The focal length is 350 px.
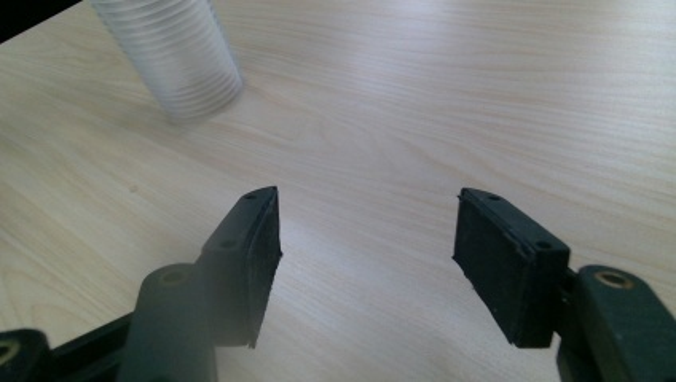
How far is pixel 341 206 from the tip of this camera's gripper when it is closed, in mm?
82

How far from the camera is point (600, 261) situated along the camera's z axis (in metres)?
0.152

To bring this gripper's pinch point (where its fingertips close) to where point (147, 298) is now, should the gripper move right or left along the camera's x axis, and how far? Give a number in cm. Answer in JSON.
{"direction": "left", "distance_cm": 4.4}

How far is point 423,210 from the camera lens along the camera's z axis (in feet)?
0.602

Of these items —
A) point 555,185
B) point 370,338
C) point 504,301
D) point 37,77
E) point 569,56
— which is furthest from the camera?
point 37,77

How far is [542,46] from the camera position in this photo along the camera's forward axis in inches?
9.97

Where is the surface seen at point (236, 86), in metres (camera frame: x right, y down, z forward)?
(-0.079, -0.082, 0.273)

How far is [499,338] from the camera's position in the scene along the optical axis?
0.140 meters

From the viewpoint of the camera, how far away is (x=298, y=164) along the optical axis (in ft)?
0.721

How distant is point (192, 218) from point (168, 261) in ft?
0.094

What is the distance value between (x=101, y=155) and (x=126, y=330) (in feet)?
0.808

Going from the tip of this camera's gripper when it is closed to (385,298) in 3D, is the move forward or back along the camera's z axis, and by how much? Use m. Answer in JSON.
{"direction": "forward", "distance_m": 0.045}

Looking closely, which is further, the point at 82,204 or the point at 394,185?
the point at 82,204

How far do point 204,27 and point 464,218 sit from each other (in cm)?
22.0

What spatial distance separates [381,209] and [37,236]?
218mm

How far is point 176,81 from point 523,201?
23.5 cm

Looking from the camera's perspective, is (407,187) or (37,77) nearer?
(407,187)

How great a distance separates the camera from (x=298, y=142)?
232 millimetres

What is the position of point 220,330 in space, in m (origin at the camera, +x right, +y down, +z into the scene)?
(-0.026, 0.031, 0.077)

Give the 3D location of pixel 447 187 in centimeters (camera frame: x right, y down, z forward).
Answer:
(6.0, -0.2, 19.0)

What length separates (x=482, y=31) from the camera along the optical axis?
279 millimetres

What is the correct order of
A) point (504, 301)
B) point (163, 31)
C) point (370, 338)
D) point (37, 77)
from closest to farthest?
point (504, 301), point (370, 338), point (163, 31), point (37, 77)

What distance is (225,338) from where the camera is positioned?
7.8 cm

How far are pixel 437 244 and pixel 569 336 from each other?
0.101 m

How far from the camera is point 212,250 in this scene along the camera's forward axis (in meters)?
0.071

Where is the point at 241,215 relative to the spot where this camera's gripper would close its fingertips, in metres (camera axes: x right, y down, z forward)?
(-0.033, 0.000, -0.026)
